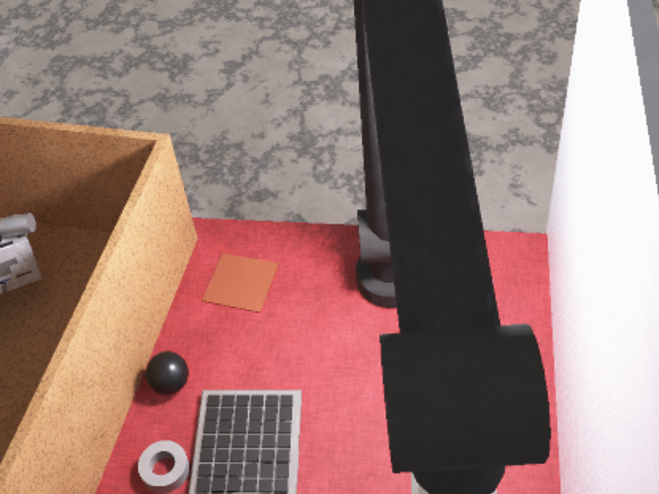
Looking through the camera, the tile at (240,283) is about 1.3 meters away.
The z-distance from the camera to the spot at pixel (315,288) is 1.3 meters.
The ball at (167,372) sits 1.2 meters from the camera.
